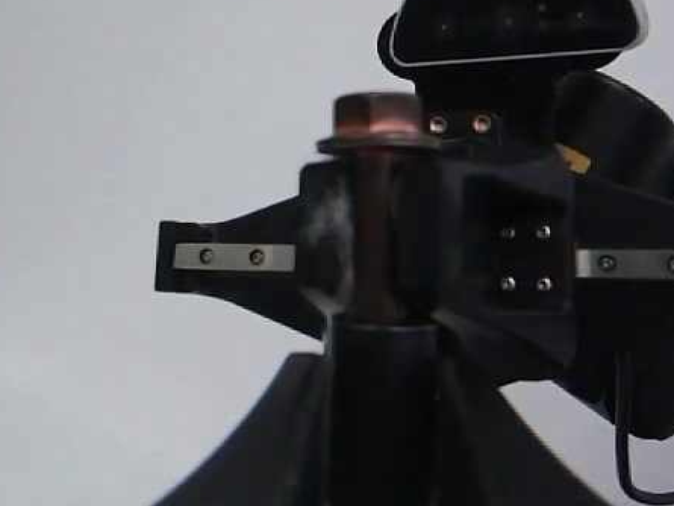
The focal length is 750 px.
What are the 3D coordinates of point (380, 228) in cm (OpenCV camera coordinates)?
(0.7, -0.4, 11.6)

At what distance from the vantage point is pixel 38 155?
759 mm

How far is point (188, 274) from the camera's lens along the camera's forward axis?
210 mm

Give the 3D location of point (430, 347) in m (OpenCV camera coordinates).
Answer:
(0.014, 0.014, 0.114)

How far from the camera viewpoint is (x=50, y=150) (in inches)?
29.79

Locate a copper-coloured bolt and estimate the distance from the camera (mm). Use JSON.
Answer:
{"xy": [377, 220], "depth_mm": 117}

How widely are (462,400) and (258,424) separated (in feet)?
0.089

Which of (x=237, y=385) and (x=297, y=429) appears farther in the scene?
(x=237, y=385)

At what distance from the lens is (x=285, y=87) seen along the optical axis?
71.1cm

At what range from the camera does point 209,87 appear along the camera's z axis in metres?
0.722

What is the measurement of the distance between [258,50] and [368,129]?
624mm

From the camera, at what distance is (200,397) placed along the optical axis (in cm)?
76.8

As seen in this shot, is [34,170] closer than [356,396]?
No

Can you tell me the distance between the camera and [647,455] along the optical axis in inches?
27.61

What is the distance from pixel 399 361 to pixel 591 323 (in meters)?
0.084

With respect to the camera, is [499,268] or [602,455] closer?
[499,268]

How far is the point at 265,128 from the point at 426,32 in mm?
510

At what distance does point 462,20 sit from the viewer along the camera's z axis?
8.62 inches

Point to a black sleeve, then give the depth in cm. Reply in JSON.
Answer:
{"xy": [377, 461], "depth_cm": 11.0}
